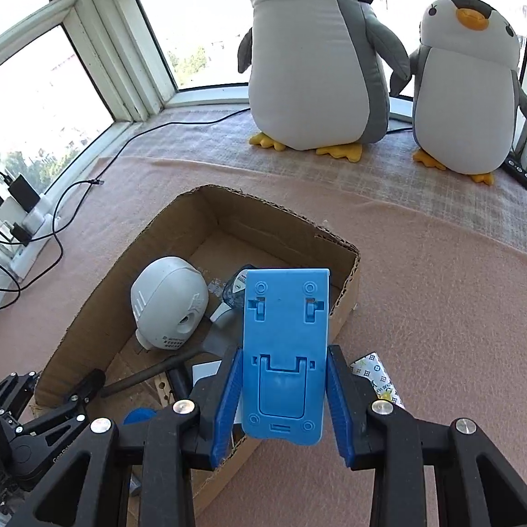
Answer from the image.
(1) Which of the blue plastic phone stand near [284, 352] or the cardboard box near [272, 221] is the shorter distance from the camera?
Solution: The blue plastic phone stand is closest.
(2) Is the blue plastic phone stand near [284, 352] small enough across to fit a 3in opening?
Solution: yes
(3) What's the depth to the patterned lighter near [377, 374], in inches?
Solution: About 7.1in.
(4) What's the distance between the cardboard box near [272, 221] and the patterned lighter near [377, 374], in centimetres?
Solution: About 13.7cm apart.
